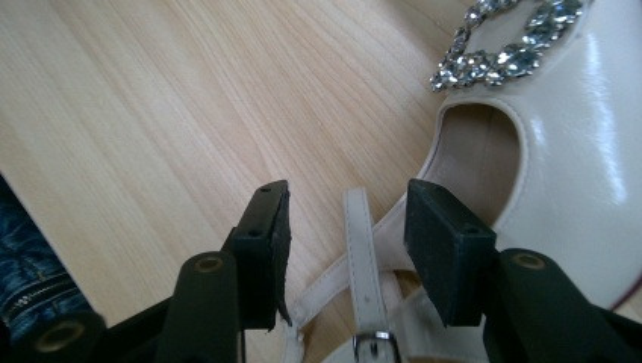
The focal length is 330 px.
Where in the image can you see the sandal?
(562, 152)

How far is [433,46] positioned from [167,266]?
177 mm

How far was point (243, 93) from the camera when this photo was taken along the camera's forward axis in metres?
0.170

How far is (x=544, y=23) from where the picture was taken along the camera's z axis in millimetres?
100

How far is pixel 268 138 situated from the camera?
0.552 ft

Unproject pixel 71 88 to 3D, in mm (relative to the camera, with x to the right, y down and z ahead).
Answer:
(-139, -52, 182)

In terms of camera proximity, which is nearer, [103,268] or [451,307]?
[451,307]

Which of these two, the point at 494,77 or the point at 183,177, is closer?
the point at 494,77

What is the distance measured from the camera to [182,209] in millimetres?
173

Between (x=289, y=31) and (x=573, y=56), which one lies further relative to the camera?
(x=289, y=31)

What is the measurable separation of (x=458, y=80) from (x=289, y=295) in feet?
0.410

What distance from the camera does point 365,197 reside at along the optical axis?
16.0 centimetres

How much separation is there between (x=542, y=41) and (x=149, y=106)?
17.8cm

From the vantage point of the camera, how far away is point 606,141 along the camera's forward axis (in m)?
0.079

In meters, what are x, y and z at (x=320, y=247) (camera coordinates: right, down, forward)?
(0.000, 0.033, 0.165)

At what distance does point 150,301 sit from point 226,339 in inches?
5.99

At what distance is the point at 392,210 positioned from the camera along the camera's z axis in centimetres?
15.9

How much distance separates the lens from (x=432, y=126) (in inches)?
6.27
